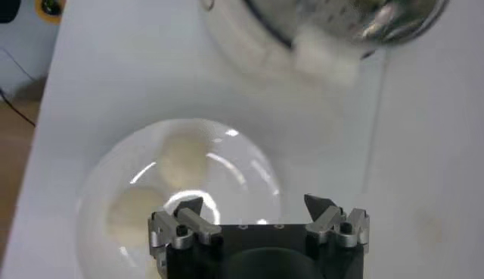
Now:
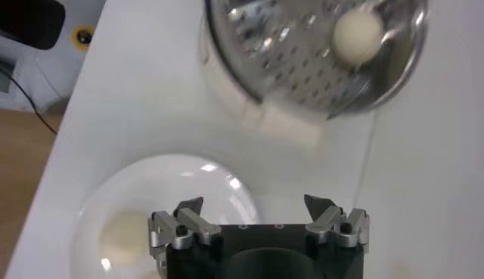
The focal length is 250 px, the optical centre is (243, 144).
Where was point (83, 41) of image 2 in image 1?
[50, 11]
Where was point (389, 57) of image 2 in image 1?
out of view
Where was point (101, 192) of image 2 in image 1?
[103, 166]
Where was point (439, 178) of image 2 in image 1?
[452, 125]
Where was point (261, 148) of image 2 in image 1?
[272, 107]
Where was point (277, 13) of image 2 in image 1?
out of view
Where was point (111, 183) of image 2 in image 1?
[113, 155]
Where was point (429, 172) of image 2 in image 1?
[443, 120]
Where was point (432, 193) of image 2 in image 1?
[446, 141]
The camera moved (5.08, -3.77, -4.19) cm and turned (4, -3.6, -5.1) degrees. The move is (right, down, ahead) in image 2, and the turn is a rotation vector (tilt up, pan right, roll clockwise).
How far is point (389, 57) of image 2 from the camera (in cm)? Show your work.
In image 1: out of view, so can't triangulate
Depth ~ 35.9 cm
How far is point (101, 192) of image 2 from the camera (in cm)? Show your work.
In image 1: (103, 166)
Lens distortion: small
With the camera's turn undone = (103, 166) rotated by (-4, 3.6, 5.1) degrees = (120, 171)
Shift in y = 171 - 192 = -21 px
Pixels from centre = 171 - 144 = 27 px
Depth = (focal length * move down - pixels from centre * move ahead) / shift = (250 * (-3.77) - 27 * (-4.19)) / (-21) = (-942.5 - (-113.13)) / (-21) = -829.37 / (-21) = 39.5 cm
